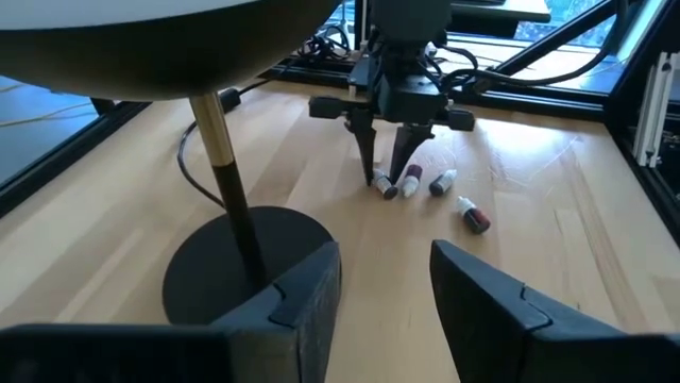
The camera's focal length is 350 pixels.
which of the surface at (x=390, y=280) and the surface at (x=240, y=233) does the camera see from farther away
[a] the surface at (x=240, y=233) [b] the surface at (x=390, y=280)
-> [b]
which of the surface at (x=471, y=96) and the surface at (x=158, y=185) does the camera see from farther away
[a] the surface at (x=471, y=96) [b] the surface at (x=158, y=185)
-> [a]
How far from the camera would you say the surface at (x=151, y=29) is?
[a] 6.8in [b] 0.8in [c] 1.7in [d] 3.4in
-> [d]
Estimate depth: the surface at (x=455, y=296).
[a] 3.3in [b] 1.3in [c] 2.1in [d] 5.2in
-> [a]
please estimate depth for the surface at (x=194, y=267)
[a] 7.1in [b] 19.3in [c] 11.7in
-> [c]
Could you work out the distance between the surface at (x=471, y=96) and the surface at (x=151, y=29)?
[a] 42.9in [b] 22.1in
-> [b]
